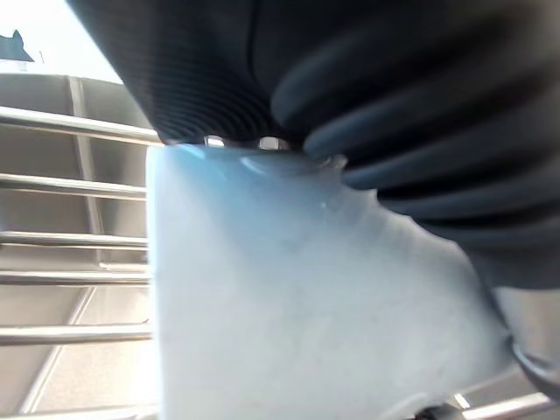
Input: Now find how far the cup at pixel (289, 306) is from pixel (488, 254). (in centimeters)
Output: 5.1 cm
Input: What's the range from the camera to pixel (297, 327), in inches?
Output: 2.8 in
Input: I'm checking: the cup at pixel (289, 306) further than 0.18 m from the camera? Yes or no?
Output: no
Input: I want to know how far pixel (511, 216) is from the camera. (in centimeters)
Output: 5.6 cm
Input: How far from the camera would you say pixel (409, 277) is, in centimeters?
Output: 7.8 cm
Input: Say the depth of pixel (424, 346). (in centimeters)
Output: 7.7 cm
